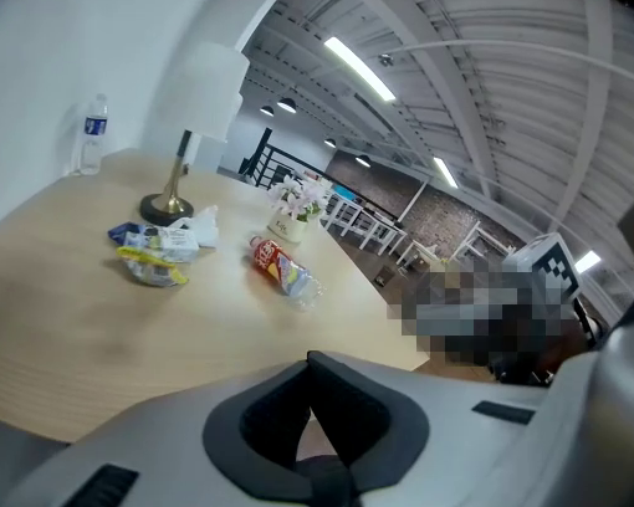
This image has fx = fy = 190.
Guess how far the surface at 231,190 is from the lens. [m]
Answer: about 0.717 m
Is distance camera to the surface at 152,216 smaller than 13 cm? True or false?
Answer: false
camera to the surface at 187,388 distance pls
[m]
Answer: about 0.150 m
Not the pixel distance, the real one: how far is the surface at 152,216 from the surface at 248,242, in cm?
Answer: about 23.5 cm
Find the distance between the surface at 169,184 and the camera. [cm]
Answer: about 33.7 cm
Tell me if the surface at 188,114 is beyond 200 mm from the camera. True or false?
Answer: true
